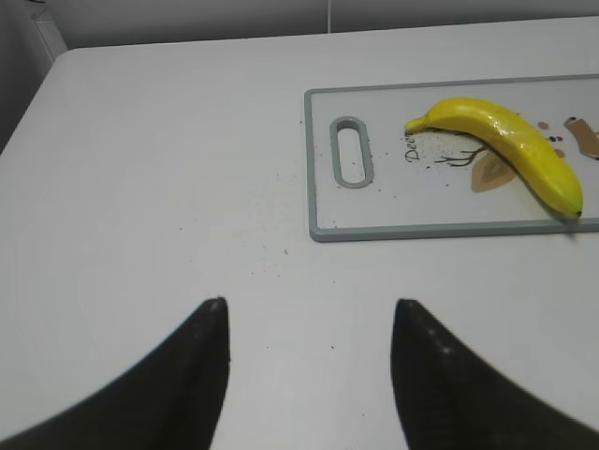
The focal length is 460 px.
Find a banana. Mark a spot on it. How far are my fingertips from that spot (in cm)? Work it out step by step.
Where the fingertips would meet: pixel (310, 335), depth ≈ 12.0 cm
Banana: pixel (514, 144), depth ≈ 44.2 cm
Forward = object depth − fingertip depth = 44.2 − 12.0 = 32.2 cm
Right of the fingertips ≈ 20.0 cm
Down from the fingertips ≈ -9.6 cm
Straight-line distance = √(forward² + right² + down²) = √(32.2² + 20.0² + (-9.6)²) = 39.1 cm
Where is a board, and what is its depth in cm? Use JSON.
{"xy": [374, 202], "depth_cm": 43.6}
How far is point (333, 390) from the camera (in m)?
0.331
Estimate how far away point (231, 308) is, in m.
0.377
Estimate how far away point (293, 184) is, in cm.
46.4
